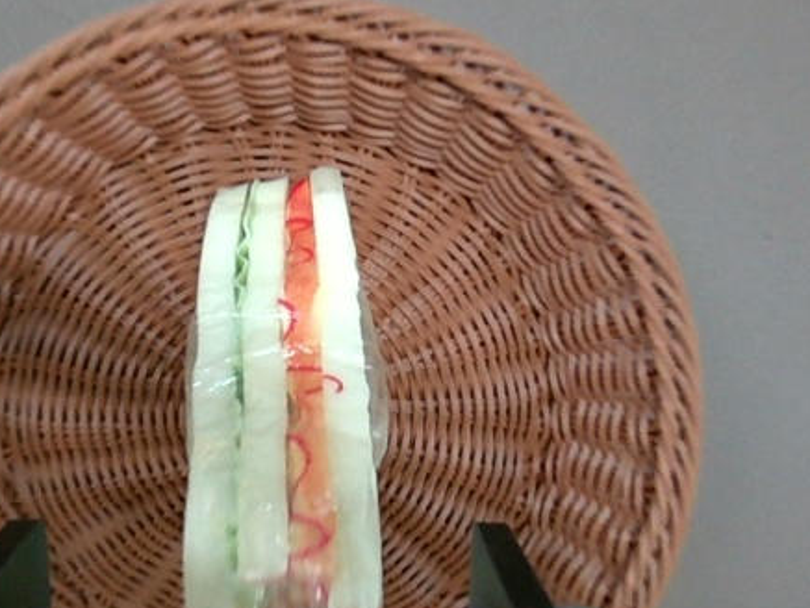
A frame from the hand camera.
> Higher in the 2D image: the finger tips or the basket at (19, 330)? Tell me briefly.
In the 2D image, the basket at (19, 330) appears higher than the finger tips.
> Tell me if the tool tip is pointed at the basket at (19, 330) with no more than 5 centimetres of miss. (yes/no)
no
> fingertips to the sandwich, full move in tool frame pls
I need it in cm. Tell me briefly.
0.2 centimetres right, 1.6 centimetres up and 3.0 centimetres forward.
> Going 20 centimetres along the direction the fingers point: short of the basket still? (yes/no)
no
